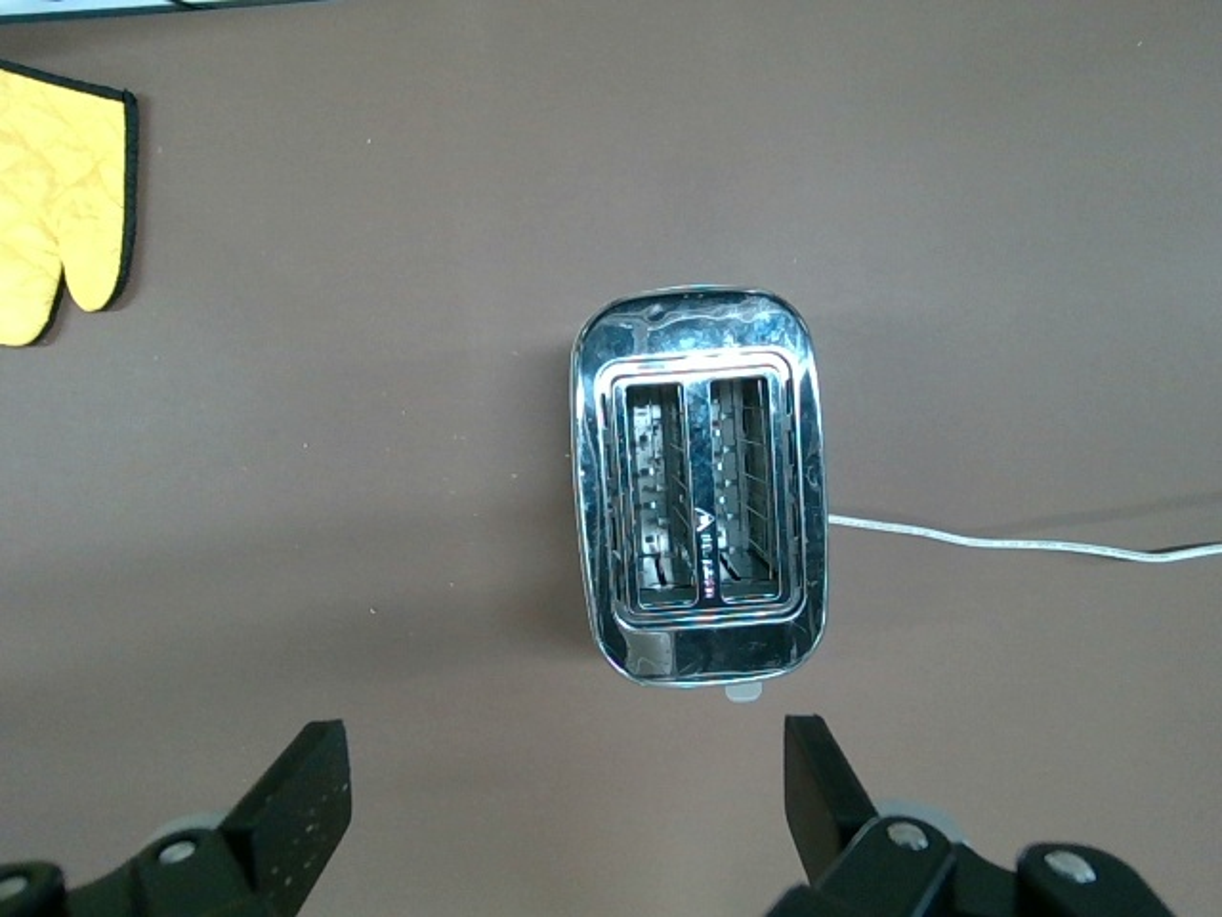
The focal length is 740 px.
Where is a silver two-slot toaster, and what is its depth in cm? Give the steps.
Pixel: (697, 440)
Edges: (686, 289), (713, 682)
Span in pixels = sqrt((713 - 686)**2 + (682 - 289)**2) = 394 px
Actual span ~ 24.5 cm
Distance = focal length * actual span / span in pixels = 740 * 24.5 / 394 = 46.0 cm
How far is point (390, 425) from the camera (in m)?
0.632
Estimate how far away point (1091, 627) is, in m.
0.641
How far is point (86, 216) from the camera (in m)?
0.607
